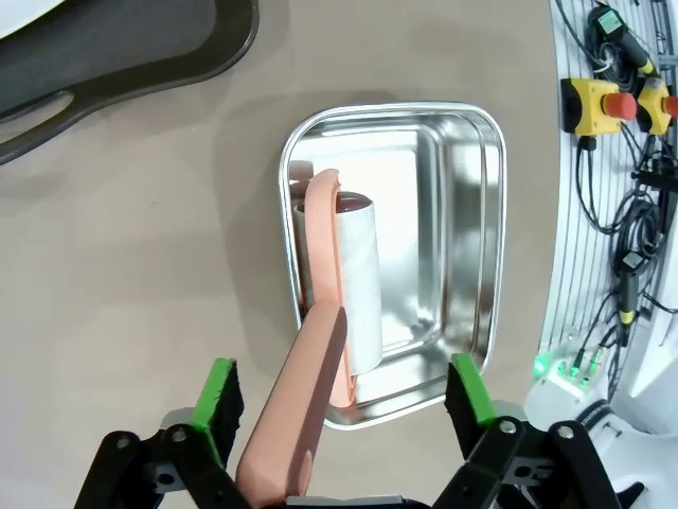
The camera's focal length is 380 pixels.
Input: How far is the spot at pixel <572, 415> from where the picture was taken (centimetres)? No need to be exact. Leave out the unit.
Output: 51
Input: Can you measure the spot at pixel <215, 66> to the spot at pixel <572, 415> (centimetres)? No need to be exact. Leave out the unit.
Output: 66
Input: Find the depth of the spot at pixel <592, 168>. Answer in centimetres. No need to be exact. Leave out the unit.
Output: 50
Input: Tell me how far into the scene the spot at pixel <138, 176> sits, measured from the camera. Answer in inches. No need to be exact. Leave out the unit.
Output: 7
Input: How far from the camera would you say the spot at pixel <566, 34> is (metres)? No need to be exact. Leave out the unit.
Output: 0.42
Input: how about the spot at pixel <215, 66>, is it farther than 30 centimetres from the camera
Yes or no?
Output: no
